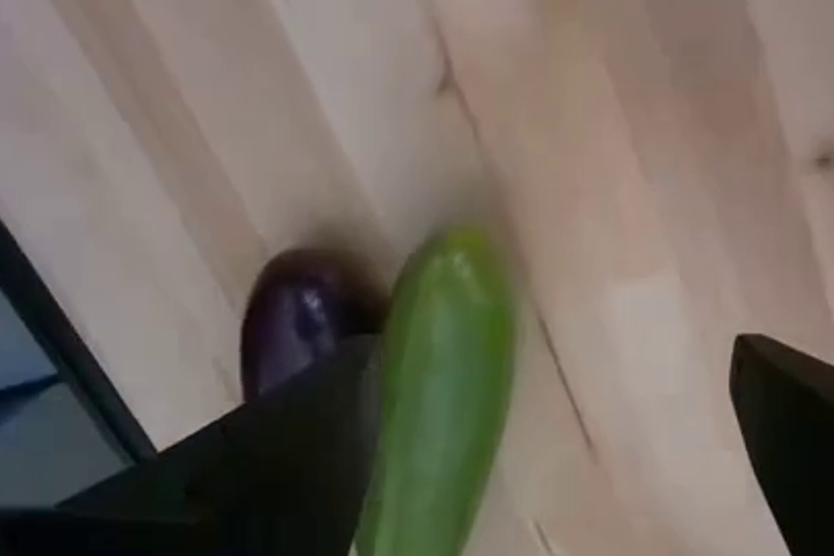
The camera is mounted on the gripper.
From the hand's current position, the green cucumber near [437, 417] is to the left.
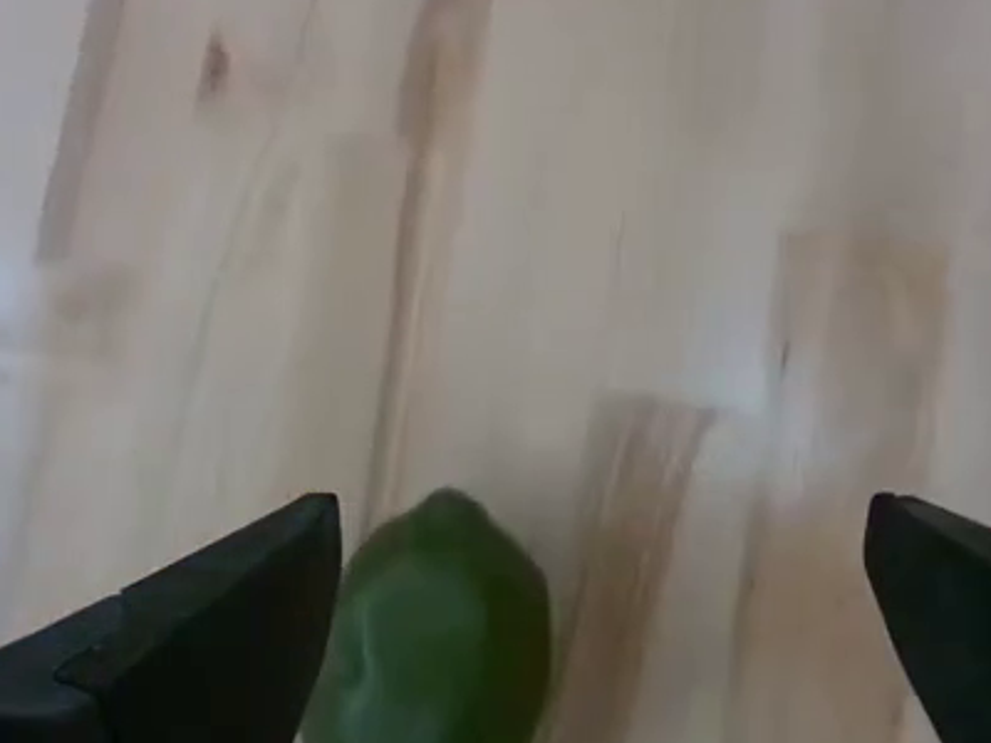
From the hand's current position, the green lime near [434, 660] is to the left.
